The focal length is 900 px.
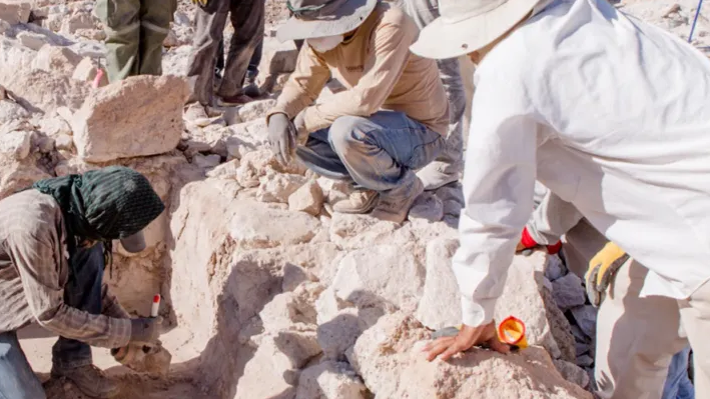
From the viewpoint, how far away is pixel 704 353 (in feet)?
8.16

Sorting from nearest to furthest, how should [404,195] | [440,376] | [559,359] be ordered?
[440,376] → [559,359] → [404,195]

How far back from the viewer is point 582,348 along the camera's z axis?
151 inches

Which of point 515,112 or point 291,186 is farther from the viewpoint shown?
point 291,186

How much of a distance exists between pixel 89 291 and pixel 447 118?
189 centimetres

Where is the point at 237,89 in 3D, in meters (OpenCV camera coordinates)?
(-0.77, -0.73, 5.89)

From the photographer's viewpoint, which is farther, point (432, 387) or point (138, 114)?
point (138, 114)

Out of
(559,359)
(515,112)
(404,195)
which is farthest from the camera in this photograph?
(404,195)

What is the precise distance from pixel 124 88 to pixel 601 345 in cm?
289

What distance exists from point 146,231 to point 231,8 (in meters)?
1.49

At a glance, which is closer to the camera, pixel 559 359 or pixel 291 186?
pixel 559 359

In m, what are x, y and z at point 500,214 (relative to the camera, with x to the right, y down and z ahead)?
(0.37, 0.04, 2.41)

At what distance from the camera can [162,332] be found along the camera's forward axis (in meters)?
4.94

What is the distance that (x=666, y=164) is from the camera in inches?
91.1

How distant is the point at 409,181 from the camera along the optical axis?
429 cm

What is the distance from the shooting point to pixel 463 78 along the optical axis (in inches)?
188

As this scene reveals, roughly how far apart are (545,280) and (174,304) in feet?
7.45

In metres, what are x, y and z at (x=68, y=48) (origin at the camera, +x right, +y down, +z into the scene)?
(-2.04, -1.08, 6.16)

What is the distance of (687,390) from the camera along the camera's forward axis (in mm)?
3501

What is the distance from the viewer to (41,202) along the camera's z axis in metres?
3.60

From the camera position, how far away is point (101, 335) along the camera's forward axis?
3670 mm

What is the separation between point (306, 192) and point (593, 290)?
5.88ft

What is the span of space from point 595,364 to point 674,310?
1.60ft
